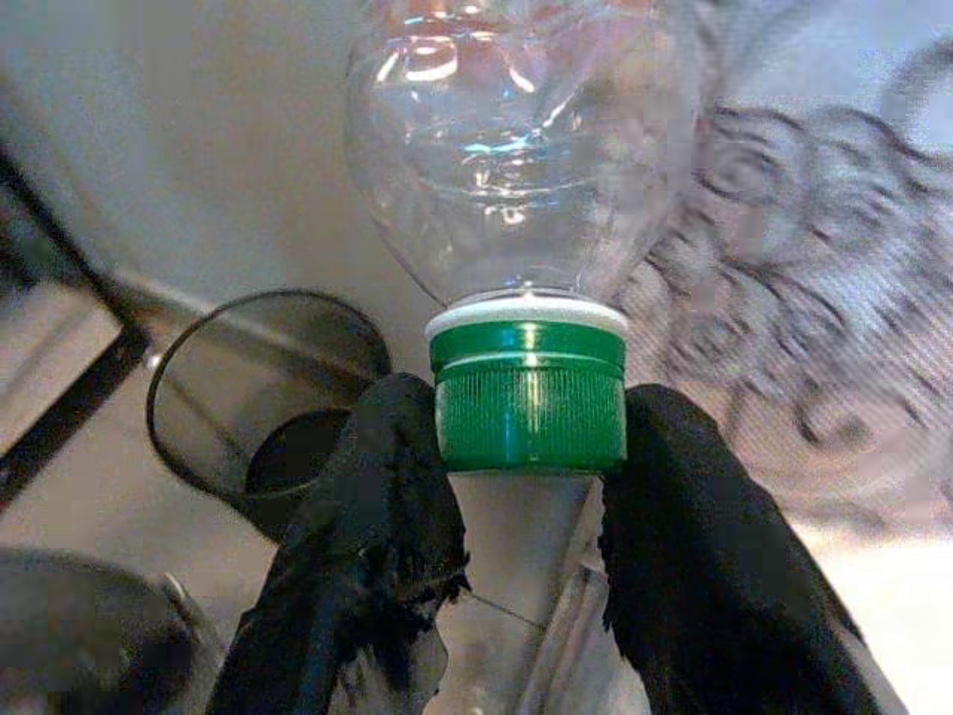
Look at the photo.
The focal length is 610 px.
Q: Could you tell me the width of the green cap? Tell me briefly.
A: My estimate is 2.5 centimetres.
